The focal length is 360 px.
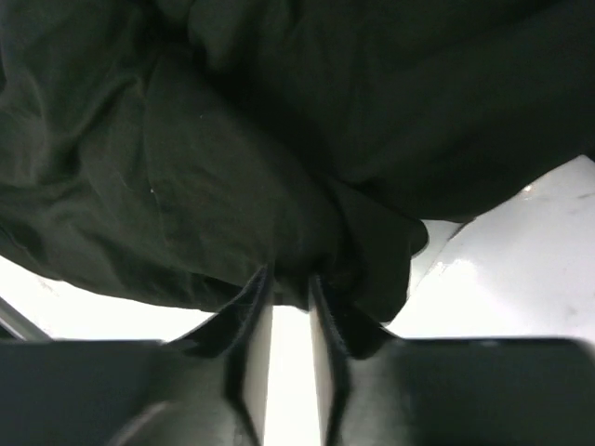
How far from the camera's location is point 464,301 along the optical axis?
0.497 ft

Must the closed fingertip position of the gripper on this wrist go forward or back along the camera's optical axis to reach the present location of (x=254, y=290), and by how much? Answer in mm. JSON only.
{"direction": "back", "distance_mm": 35}

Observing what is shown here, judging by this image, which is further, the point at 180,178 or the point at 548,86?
the point at 180,178

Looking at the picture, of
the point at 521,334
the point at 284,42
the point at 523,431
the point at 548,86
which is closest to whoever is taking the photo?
the point at 523,431

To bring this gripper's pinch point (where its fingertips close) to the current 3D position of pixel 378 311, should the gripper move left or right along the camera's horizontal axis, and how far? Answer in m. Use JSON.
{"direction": "right", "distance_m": 0.034}

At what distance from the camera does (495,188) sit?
0.114 m

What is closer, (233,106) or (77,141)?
(233,106)

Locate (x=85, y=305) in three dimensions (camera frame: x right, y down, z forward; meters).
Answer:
(-0.175, 0.067, 0.298)

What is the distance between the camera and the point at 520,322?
144mm

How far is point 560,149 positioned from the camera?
103 mm

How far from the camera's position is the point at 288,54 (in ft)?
0.412

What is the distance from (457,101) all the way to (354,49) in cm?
3.7

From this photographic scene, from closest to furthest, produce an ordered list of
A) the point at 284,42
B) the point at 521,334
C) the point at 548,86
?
the point at 548,86, the point at 284,42, the point at 521,334

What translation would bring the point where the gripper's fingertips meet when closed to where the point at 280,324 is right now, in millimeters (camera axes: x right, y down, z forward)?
(-7, 36, 55)

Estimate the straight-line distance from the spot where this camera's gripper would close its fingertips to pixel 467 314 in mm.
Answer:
77

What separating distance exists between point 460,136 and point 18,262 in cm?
30.5

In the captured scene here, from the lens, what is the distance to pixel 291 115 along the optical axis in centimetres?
13.3

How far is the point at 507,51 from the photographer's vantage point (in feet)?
0.317

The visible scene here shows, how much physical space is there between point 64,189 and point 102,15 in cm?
10.8

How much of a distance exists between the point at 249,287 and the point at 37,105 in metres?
0.130

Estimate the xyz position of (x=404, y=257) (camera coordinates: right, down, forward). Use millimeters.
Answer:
(40, 13, 134)

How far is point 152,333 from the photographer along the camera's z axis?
268 millimetres

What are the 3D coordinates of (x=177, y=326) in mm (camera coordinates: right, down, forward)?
(-82, 71, 251)

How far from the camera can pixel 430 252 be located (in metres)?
0.150

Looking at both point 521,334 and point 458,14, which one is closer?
point 458,14

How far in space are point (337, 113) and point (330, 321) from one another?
7.2 centimetres

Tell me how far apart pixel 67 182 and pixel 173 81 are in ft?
0.342
